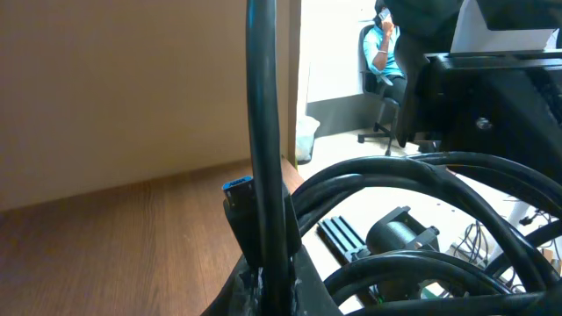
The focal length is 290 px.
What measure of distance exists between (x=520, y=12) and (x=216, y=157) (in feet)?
2.491

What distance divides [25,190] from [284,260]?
2.872 ft

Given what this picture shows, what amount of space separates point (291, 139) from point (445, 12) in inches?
27.39

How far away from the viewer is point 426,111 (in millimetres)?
181

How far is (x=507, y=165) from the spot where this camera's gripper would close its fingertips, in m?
0.118

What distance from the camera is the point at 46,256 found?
1.820 ft

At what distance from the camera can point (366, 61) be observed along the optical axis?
98.70 inches

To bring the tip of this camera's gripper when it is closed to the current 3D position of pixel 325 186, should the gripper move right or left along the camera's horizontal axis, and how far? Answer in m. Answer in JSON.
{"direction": "right", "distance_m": 0.019}

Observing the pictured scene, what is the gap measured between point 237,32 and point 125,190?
1.641 ft

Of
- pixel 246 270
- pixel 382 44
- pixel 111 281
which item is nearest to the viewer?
pixel 246 270

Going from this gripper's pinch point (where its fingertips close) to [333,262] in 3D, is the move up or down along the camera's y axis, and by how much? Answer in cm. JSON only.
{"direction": "down", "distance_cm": 16.0}

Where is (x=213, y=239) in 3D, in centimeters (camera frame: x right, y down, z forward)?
(-13.9, 16.6, 58.6)

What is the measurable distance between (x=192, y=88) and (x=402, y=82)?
2.035m

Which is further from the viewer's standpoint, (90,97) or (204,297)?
(90,97)

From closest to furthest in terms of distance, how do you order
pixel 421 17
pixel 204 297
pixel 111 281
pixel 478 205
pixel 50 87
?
1. pixel 478 205
2. pixel 421 17
3. pixel 204 297
4. pixel 111 281
5. pixel 50 87

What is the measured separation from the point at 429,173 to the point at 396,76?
97.98 inches

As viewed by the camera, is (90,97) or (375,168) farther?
(90,97)

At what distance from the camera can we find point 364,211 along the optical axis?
652 mm

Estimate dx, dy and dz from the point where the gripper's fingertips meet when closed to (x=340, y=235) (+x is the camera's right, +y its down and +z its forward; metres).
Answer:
(0.116, 0.118, 0.464)

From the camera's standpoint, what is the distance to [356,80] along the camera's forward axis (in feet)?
9.113

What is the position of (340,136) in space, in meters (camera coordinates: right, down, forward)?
(0.600, -0.226, 2.928)

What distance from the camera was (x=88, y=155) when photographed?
70.4cm

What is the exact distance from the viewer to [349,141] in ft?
9.264

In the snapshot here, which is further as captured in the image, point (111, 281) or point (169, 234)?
point (169, 234)

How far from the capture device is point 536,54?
16.3 cm

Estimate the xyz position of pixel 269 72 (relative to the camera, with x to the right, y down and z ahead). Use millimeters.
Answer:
(-3, -22, 72)

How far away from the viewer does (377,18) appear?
7.999ft
